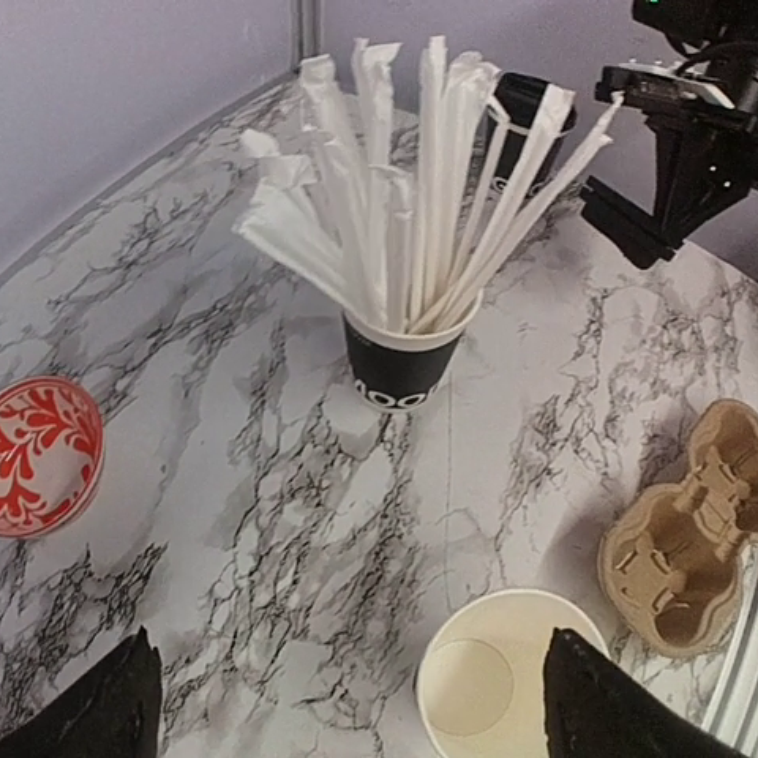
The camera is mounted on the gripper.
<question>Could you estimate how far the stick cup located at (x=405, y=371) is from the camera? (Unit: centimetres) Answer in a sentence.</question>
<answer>The distance between the lens and the stick cup located at (x=405, y=371) is 32.5 cm.</answer>
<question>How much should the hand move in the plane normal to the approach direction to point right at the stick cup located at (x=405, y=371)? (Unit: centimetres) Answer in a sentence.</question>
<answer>The in-plane displacement from the gripper axis to the stick cup located at (x=405, y=371) amounts to 3.4 cm right and 3.8 cm down.</answer>
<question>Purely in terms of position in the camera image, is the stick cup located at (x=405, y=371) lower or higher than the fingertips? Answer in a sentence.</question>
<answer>In the camera image, the stick cup located at (x=405, y=371) appears higher than the fingertips.</answer>
